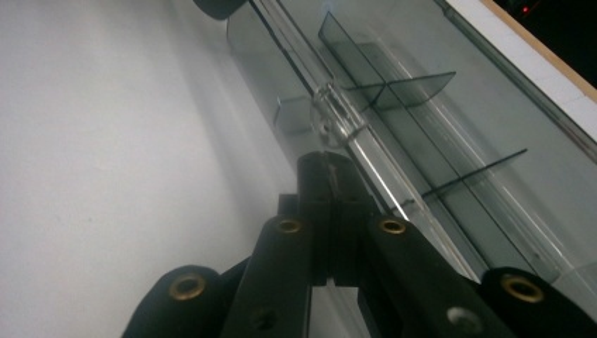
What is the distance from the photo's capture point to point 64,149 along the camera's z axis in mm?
116

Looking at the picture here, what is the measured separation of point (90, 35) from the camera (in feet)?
0.50

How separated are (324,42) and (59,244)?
0.17 metres

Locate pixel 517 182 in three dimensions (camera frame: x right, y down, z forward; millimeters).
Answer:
(120, 7, 166)

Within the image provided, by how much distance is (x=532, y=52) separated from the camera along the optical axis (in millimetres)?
306

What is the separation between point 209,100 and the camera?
0.15 metres

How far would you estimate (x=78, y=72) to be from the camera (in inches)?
5.41

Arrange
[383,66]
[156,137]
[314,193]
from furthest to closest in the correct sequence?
[383,66] → [156,137] → [314,193]

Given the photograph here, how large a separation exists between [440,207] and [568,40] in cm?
171.6

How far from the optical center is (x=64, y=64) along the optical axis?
0.14 meters

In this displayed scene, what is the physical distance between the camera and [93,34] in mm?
152

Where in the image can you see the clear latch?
[337, 117]

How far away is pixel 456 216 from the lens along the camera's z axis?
0.15m

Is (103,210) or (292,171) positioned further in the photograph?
(292,171)

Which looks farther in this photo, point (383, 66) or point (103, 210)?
point (383, 66)

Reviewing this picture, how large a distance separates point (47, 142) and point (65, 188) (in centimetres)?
2.2

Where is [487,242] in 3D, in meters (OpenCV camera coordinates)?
(0.093, 0.036, 0.149)

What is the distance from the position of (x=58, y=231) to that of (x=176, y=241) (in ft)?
0.12
